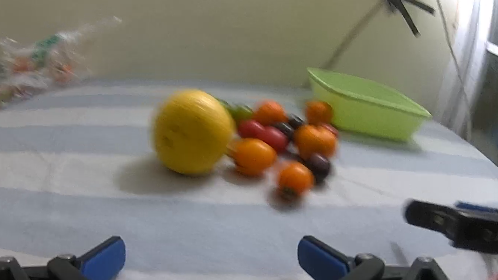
**I'm curious, which is larger in real life, the orange fruit @ (252, 155) or the large yellow citrus fruit @ (193, 130)?**
large yellow citrus fruit

**left or right: which way does the orange fruit @ (252, 155) go to reach the lime green bowl @ (367, 107)?**
right

**From the camera's point of view, does the lime green bowl @ (367, 107) need to move closer or farther to get to the large yellow citrus fruit @ (193, 130)?**
closer

**Which side of the image would the lime green bowl @ (367, 107) move toward on its way to the small orange @ (268, 113), the left or the right?**
left

**Answer down or up: on screen, which way is the orange fruit @ (252, 155) from the lime green bowl @ (367, 107)?**
down

